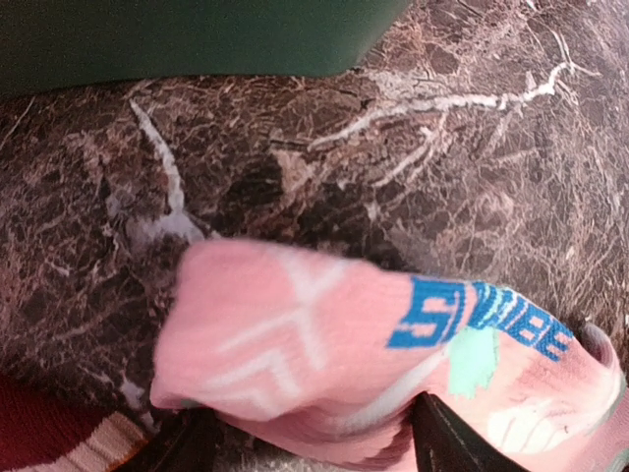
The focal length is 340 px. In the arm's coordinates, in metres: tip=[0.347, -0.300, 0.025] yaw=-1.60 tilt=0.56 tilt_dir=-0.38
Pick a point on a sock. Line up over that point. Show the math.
Sock: pixel (311, 348)
Going straight down, the gripper lands at: (314, 416)
Error right in the picture ≈ -0.002 m
Error up in the picture ≈ 0.024 m
Picture right, in the arm's axes = (cos(yaw), sin(yaw)) = (cos(-1.60), sin(-1.60)) = (-0.029, -1.000)
Picture up, in the arm's axes = (-sin(yaw), cos(yaw)) = (1.000, -0.029)
Move = error right · picture right + error up · picture up = -0.002 · (-0.029, -1.000) + 0.024 · (1.000, -0.029) = (0.024, 0.001) m
Goal = tip + move = (0.347, -0.300) + (0.024, 0.001) = (0.371, -0.299) m
Length of the move = √(0.024² + 0.001²) = 0.024 m
Lined up before the move (within 0.02 m)? 0.024 ≥ 0.02, so no
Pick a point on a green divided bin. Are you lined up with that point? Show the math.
Green divided bin: pixel (57, 43)
Going straight down, the gripper lands at: (314, 416)
Error right in the picture ≈ -0.074 m
Error up in the picture ≈ 0.105 m
Picture right, in the arm's axes = (cos(yaw), sin(yaw)) = (cos(-1.60), sin(-1.60)) = (-0.029, -1.000)
Picture up, in the arm's axes = (-sin(yaw), cos(yaw)) = (1.000, -0.029)
Move = error right · picture right + error up · picture up = -0.074 · (-0.029, -1.000) + 0.105 · (1.000, -0.029) = (0.107, 0.071) m
Goal = tip + move = (0.347, -0.300) + (0.107, 0.071) = (0.454, -0.229) m
Length of the move = √(0.107² + 0.071²) = 0.128 m
Lined up (within 0.02 m)? 0.128 ≥ 0.02, so no
